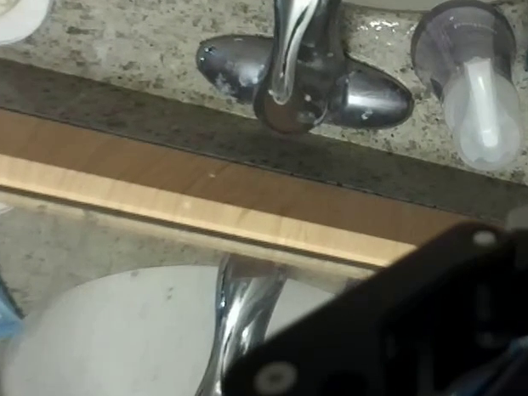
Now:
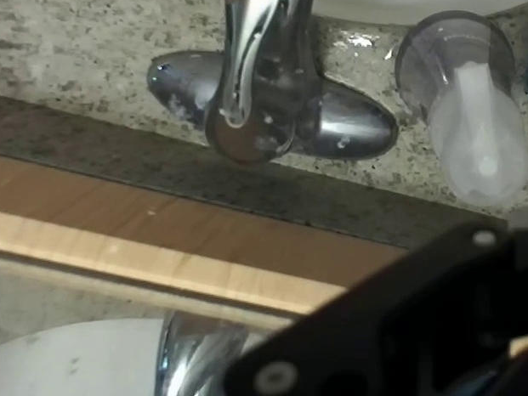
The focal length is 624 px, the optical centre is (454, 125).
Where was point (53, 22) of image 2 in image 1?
[114, 11]
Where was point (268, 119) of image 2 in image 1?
[307, 97]
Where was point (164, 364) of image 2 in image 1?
[222, 303]
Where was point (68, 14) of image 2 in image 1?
[127, 3]
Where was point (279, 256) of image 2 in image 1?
[318, 210]
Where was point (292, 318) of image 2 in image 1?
[331, 260]
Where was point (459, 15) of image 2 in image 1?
[467, 3]
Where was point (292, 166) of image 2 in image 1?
[322, 135]
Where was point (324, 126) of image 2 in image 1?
[350, 100]
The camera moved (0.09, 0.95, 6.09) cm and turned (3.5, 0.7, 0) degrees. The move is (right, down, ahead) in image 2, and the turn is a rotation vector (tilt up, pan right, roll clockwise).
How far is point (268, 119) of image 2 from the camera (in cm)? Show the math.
Match in image 1: (307, 97)
Lens distortion: small
With the camera's turn undone = (307, 97) rotated by (-3.5, -0.7, 0) degrees = (299, 135)
Disparity in x = 299 − 268 = 31 px
Pixels from centre = 299 − 454 = -155 px
Depth = (focal length × move right − pixels from centre × move ahead) ÷ disparity = (624 × 0.09 − (-155) × 6.09) ÷ 31 = (56.16 − (-943.95)) ÷ 31 = 1000.11 ÷ 31 = 32.3 cm
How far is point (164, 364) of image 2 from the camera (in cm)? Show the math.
Match in image 1: (222, 303)
Lens distortion: small
With the camera's turn undone = (222, 303) rotated by (-3.5, -0.7, 0) degrees = (209, 346)
Disparity in x = 209 − 164 = 45 px
Pixels from centre = 209 − 454 = -245 px
Depth = (focal length × move right − pixels from centre × move ahead) ÷ disparity = (624 × 0.09 − (-245) × 6.09) ÷ 45 = (56.16 − (-1492.05)) ÷ 45 = 1548.21 ÷ 45 = 34.4 cm
